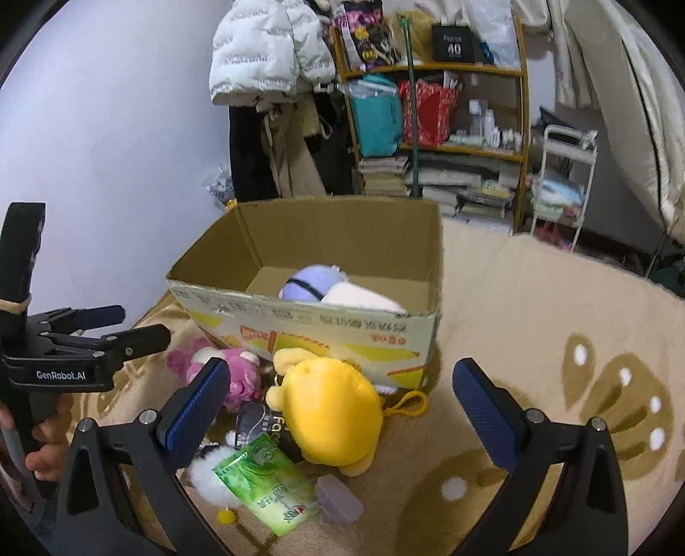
Not the pixel distance, the real one: how far is the point at (528, 339) from the point at (551, 403)? Round it.
about 0.08 metres
What depth would a depth sensor at the camera report for the point at (227, 158)? Round it.
about 1.10 metres
What depth does the camera see the yellow plush at (332, 412) at? Round it.
about 0.17 metres
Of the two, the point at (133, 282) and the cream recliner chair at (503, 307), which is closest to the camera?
This photo doesn't show any cream recliner chair.
At which pixel can you see a green tissue pack, and how far away, in meters?
(268, 488), 0.14 metres
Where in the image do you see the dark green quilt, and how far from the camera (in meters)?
The camera can't see the dark green quilt from here.
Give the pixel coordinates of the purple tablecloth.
I can't see the purple tablecloth here.
